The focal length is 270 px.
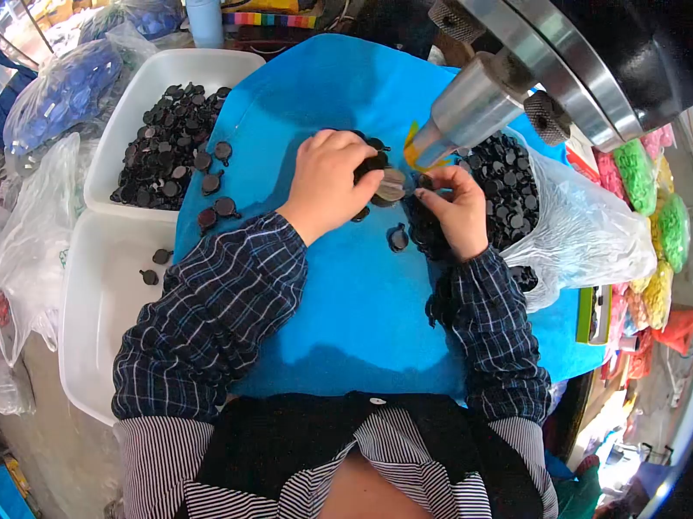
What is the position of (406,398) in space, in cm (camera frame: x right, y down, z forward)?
(7.6, 16.8, 28.6)

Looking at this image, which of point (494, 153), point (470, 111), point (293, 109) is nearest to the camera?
point (470, 111)

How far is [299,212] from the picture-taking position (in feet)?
0.839

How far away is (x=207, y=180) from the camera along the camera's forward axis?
0.963ft

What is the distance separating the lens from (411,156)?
0.777ft

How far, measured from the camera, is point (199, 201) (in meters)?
0.287

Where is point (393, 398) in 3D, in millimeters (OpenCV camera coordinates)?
(59, 165, 285)

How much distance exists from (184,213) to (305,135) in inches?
7.36

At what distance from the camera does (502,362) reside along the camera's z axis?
274 millimetres

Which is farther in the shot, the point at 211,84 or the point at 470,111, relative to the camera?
the point at 211,84

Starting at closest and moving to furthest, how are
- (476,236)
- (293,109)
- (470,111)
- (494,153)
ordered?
(470,111) < (476,236) < (293,109) < (494,153)

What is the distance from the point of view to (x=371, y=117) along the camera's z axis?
1.103ft

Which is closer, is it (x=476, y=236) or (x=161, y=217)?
(x=476, y=236)

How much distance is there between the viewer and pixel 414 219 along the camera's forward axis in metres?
0.351

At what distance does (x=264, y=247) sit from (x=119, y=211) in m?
0.295

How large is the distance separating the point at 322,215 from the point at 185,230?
0.569ft

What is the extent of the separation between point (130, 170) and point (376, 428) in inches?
19.66

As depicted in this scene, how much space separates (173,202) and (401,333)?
36.8 centimetres

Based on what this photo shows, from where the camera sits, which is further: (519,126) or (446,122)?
(519,126)

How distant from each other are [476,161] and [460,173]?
0.146 metres

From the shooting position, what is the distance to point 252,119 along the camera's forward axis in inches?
12.15

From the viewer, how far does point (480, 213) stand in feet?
0.925

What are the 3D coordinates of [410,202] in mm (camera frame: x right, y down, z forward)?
(88, -78, 353)
